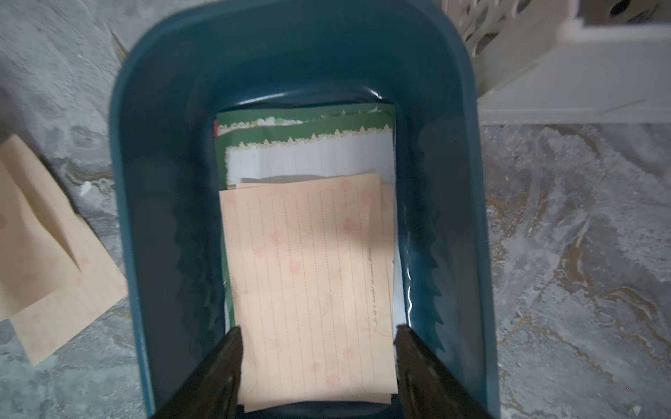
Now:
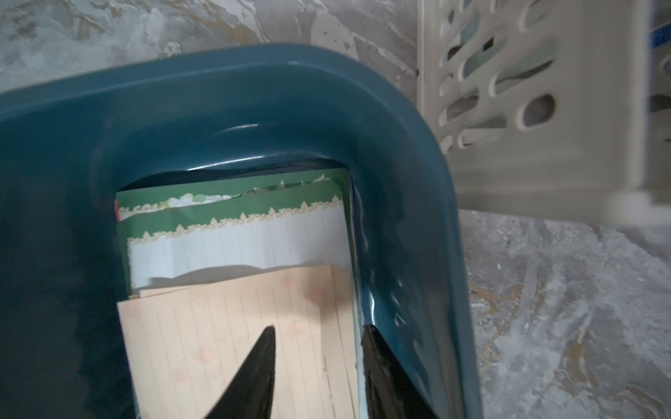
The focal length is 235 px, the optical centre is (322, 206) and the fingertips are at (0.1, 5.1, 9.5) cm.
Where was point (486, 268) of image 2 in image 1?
[496, 179]
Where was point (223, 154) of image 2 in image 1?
[298, 85]
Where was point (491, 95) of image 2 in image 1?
[496, 5]
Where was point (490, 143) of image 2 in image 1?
[493, 40]
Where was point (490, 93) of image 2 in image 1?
[495, 5]
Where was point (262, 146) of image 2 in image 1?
[328, 80]
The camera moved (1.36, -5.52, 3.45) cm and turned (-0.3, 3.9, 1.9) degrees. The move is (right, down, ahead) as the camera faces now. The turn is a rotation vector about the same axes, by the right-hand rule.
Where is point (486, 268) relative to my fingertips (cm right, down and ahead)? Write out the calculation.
Match in image 1: (496, 179)
Lens distortion: small
Without the rotation = (496, 179) rotated by (0.3, -3.9, -1.9) degrees = (472, 174)
Shift in y = 174 - 268 = -94 px
Pixels from centre = 174 - 206 = -32 px
Depth = (focal length * move down - pixels from centre * move ahead) / shift = (235 * (-5.52) - (-32) * 3.45) / (-94) = (-1297.2 - (-110.4)) / (-94) = -1186.8 / (-94) = 12.6 cm
Right of the camera: about 8.9 cm
Down from the camera: about 3.1 cm
Offset = (right, down, depth) - fingertips = (8.9, 3.1, 12.6) - (0.1, 5.1, 9.5) = (8.8, -2.0, 3.1) cm
If I closed now, would that point be between the fingertips? no
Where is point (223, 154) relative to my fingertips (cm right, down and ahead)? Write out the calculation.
Match in image 1: (298, 85)
Lens distortion: small, but non-square pixels can throw off triangulation
Depth by eye: about 12.1 cm
Right of the camera: about -5.1 cm
Down from the camera: about -2.5 cm
Offset = (right, down, depth) - fingertips = (-5.1, -2.5, 12.1) - (0.1, 5.1, 9.5) = (-5.2, -7.6, 2.6) cm
If I closed now, would that point be between the fingertips? no
